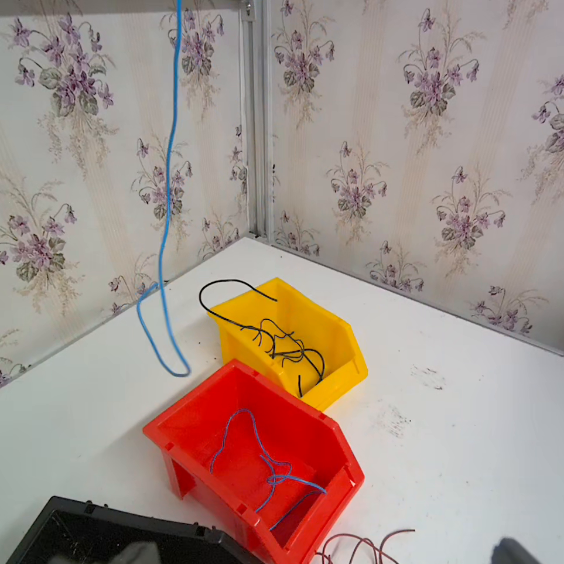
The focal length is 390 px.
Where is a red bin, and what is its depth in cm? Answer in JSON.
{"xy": [240, 385], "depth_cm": 44.2}
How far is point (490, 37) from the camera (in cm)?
55.9
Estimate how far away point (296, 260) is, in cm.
76.3
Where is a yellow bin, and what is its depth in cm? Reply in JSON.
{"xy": [298, 317], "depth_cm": 55.0}
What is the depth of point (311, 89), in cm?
70.3
